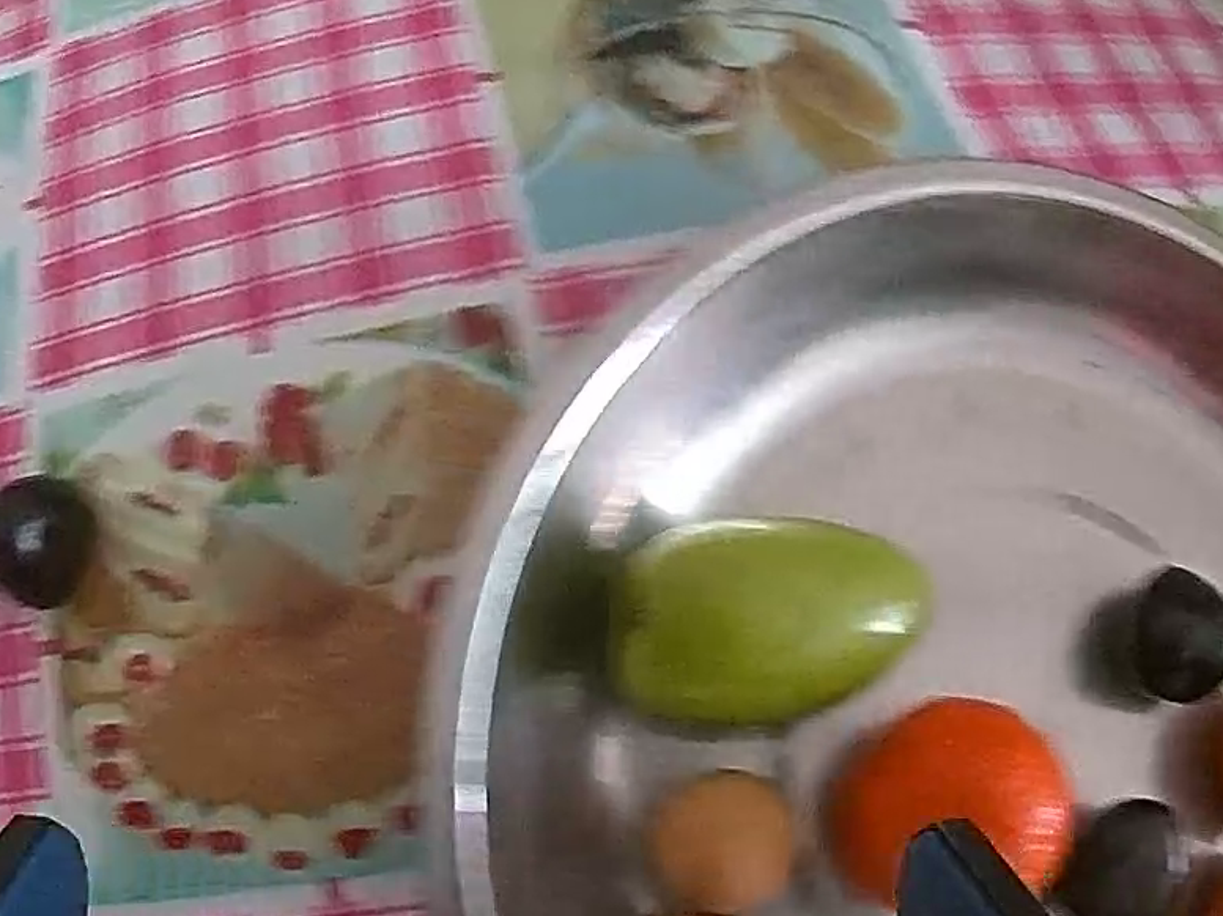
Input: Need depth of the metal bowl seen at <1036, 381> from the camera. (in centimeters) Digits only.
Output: 18.4
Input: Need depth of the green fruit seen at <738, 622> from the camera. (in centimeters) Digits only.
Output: 15.1
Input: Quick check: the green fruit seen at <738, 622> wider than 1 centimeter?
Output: Yes.
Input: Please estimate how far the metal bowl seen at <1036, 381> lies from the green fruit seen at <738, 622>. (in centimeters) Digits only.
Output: 9.9
